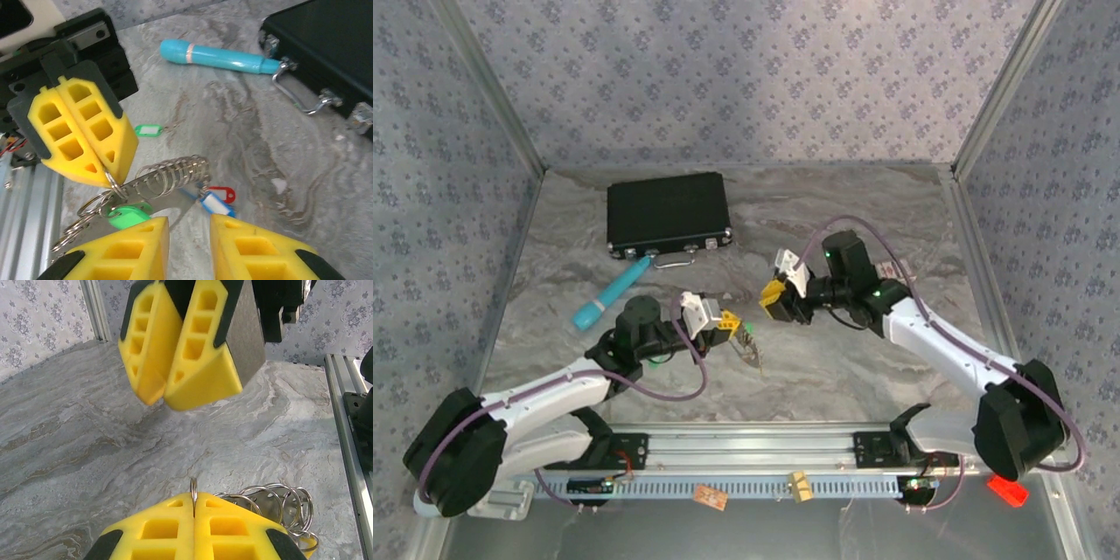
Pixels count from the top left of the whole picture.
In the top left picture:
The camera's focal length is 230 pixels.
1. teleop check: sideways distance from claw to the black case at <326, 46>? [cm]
20.8 centimetres to the right
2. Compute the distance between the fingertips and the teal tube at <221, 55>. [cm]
37.9 centimetres
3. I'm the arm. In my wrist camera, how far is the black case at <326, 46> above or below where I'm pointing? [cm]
5.4 centimetres up
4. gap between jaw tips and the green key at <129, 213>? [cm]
5.6 centimetres
